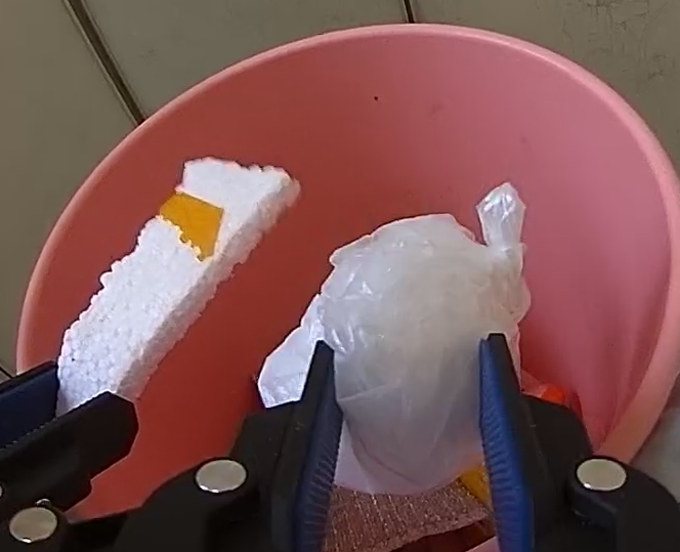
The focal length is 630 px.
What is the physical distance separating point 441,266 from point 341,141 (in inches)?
6.76

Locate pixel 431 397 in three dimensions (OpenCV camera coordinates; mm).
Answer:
(17, 23, 118)

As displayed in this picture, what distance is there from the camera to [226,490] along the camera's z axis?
81 millimetres

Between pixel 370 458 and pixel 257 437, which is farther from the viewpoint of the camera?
pixel 370 458

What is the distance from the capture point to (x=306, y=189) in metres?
0.300

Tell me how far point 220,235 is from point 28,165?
1.754 feet

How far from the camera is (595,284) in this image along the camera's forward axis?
22.9 cm

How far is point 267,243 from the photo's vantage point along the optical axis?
0.310 metres

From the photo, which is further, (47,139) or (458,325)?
(47,139)

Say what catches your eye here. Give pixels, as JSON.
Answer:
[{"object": "crumpled clear plastic bag", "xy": [416, 327]}]

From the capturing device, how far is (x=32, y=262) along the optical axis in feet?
2.034

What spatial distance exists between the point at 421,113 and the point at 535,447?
20.2cm

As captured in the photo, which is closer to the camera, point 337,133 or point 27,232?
point 337,133

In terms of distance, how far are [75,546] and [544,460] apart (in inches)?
2.58

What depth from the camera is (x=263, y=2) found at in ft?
1.903

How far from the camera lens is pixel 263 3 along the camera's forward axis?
1.904 ft

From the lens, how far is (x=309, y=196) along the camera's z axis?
30.3 centimetres

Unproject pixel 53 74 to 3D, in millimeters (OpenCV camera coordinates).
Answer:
(-318, -209, 616)
